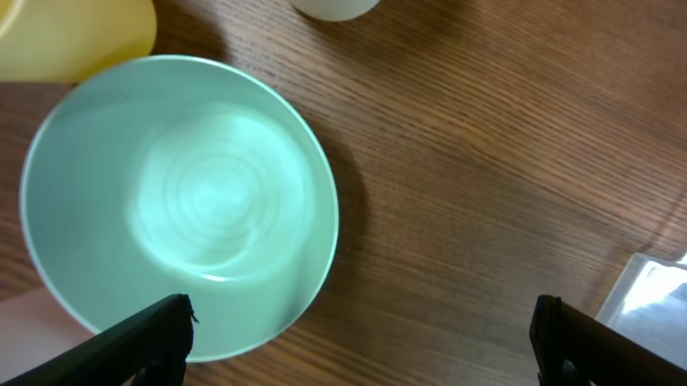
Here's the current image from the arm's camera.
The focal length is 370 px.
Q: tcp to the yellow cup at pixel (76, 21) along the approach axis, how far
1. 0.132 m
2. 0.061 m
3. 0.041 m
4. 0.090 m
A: 2. 0.061 m
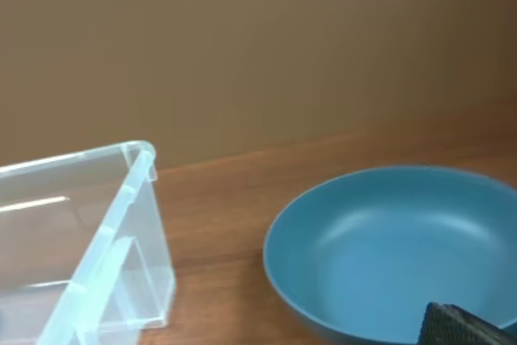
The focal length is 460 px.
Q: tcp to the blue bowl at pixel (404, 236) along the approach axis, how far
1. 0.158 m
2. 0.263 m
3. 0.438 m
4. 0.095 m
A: 2. 0.263 m
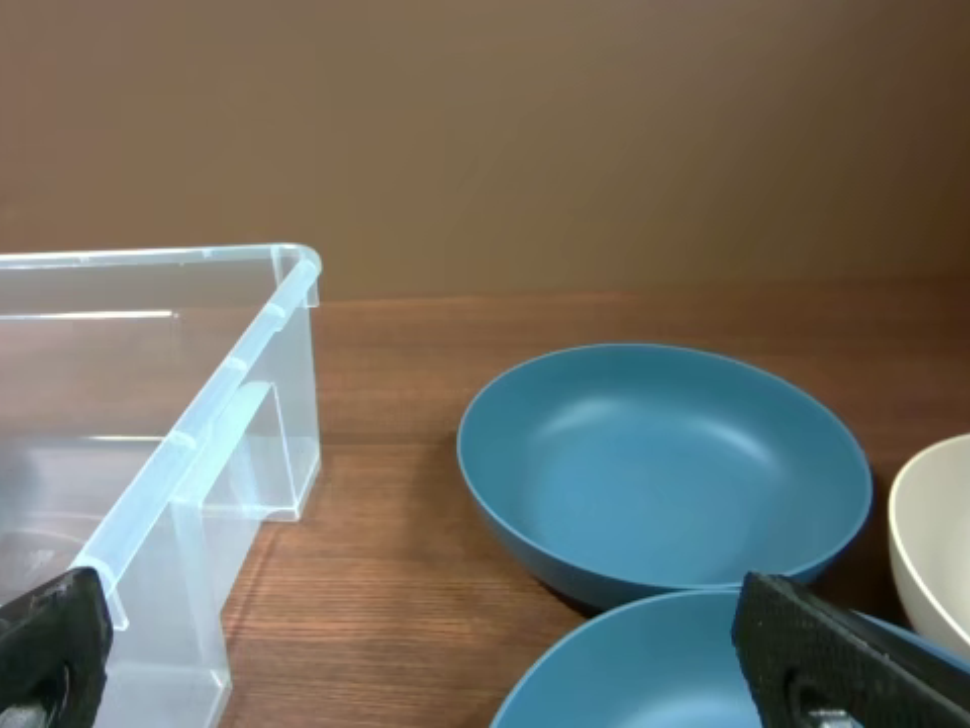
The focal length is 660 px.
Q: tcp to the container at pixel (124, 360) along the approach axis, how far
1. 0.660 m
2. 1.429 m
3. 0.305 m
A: 3. 0.305 m
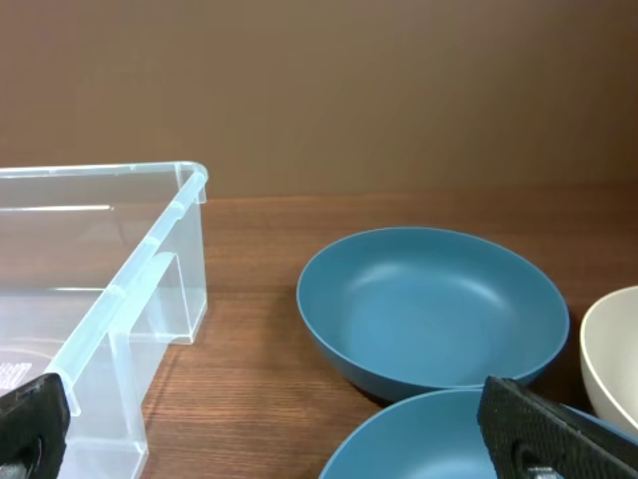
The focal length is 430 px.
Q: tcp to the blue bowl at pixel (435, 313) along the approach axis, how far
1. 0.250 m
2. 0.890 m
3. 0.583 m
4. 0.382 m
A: 1. 0.250 m
